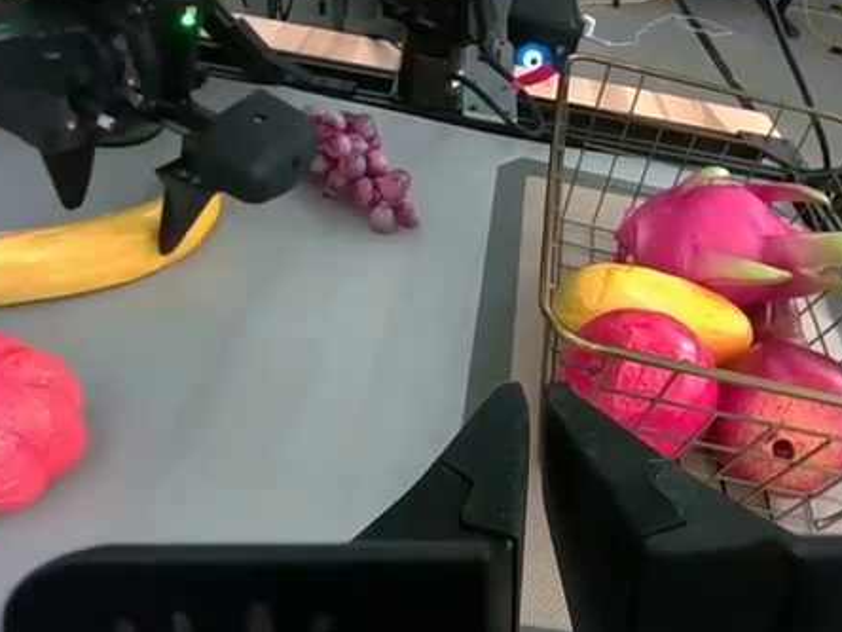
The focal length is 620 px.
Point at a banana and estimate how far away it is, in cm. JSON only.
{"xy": [23, 266], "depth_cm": 32.3}
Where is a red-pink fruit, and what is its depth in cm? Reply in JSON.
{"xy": [638, 331], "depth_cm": 30.8}
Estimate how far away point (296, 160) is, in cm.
32.2
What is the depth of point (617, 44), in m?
3.098
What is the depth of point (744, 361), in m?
0.333
